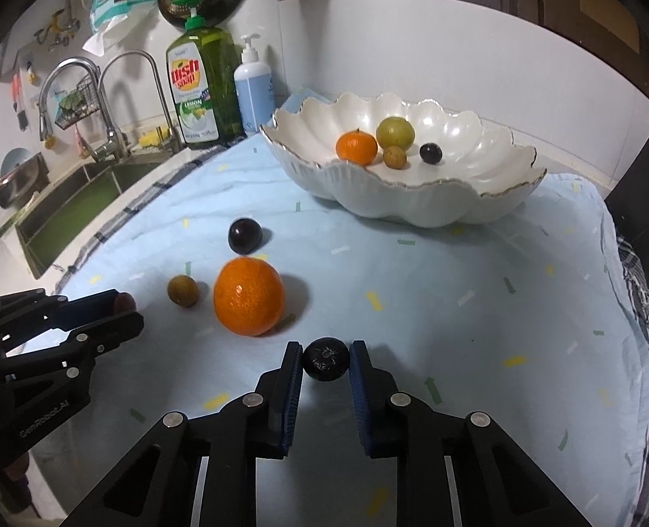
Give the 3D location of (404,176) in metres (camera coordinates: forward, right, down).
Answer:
(0.267, 0.085, -0.094)

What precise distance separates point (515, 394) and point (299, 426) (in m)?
0.12

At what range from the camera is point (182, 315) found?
0.16m

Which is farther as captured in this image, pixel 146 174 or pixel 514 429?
pixel 146 174

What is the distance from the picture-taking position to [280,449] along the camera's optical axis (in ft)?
0.20

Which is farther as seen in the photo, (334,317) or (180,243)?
(180,243)

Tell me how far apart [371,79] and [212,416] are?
1.433ft

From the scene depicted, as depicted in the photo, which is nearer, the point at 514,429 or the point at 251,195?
the point at 514,429

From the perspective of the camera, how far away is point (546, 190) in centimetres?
25.6

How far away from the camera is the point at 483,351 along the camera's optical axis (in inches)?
5.21

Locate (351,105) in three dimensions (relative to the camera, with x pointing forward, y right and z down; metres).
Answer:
(0.327, 0.036, -0.221)

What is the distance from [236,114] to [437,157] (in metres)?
0.32

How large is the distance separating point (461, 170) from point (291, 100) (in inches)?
11.18

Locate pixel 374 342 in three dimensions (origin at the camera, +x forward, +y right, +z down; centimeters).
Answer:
(14.5, 2.8, 4.4)

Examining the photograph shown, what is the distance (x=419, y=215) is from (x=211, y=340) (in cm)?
15.7

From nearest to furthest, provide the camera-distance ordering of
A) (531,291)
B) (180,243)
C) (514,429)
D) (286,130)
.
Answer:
(514,429) < (531,291) < (180,243) < (286,130)

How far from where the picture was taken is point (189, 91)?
1.055 ft

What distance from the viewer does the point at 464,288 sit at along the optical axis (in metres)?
0.17

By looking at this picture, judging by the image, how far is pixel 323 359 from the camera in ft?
0.37

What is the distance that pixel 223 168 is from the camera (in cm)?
31.4

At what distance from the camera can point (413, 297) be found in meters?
0.16

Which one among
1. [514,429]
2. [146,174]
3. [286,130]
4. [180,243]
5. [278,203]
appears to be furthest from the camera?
[146,174]

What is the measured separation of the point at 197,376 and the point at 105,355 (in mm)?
86
